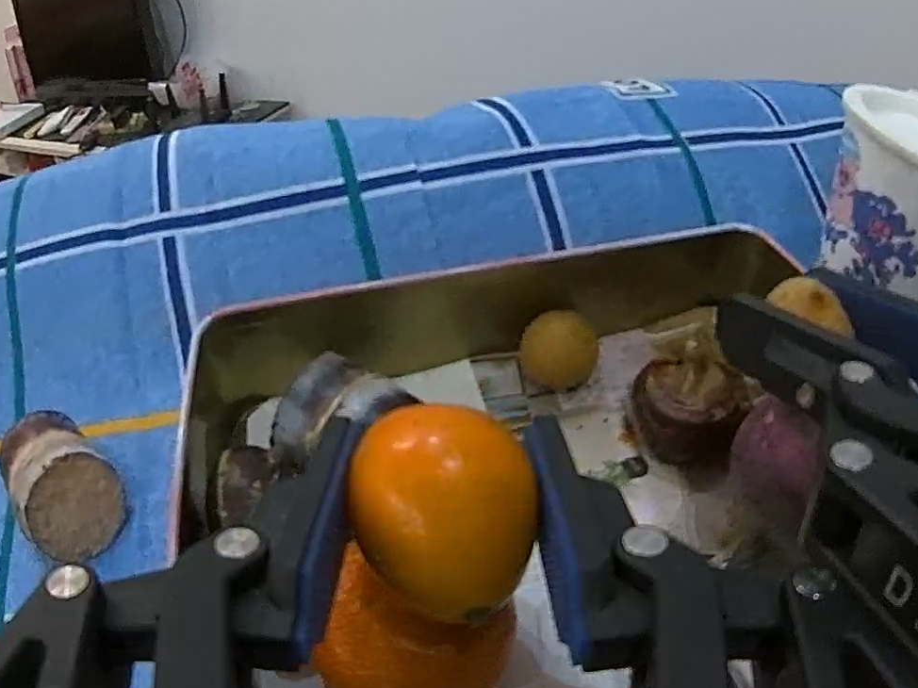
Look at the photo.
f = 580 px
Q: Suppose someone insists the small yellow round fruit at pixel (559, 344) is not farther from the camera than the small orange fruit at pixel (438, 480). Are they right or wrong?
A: wrong
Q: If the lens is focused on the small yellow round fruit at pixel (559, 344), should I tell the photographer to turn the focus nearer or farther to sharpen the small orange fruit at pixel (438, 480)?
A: nearer
